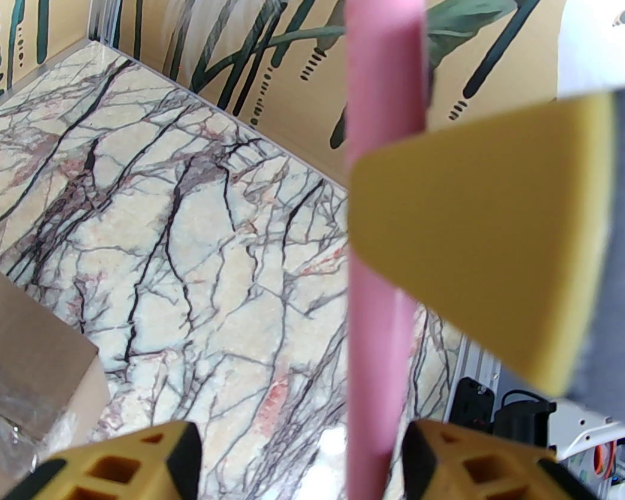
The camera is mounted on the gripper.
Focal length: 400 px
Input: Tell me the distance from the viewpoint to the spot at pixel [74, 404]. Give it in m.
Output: roughly 0.171 metres
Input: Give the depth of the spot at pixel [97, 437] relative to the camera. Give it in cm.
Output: roughly 28.5 centimetres
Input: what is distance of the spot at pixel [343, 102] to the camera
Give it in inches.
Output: roughly 20.3 inches
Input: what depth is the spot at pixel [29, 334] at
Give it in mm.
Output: roughly 163 millimetres
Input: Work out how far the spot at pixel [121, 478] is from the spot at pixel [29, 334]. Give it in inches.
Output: roughly 5.5 inches
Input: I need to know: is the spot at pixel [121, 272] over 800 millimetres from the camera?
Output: no
